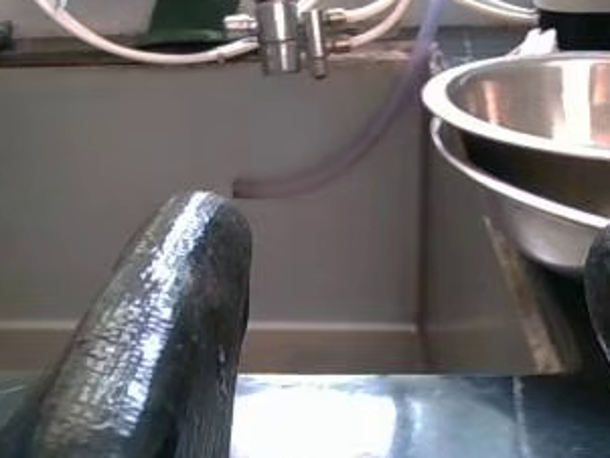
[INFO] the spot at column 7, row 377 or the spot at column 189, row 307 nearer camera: The spot at column 189, row 307
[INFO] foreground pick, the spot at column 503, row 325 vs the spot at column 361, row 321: The spot at column 503, row 325
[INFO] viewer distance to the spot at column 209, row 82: 58.3 cm
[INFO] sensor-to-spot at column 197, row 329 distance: 7.2 cm
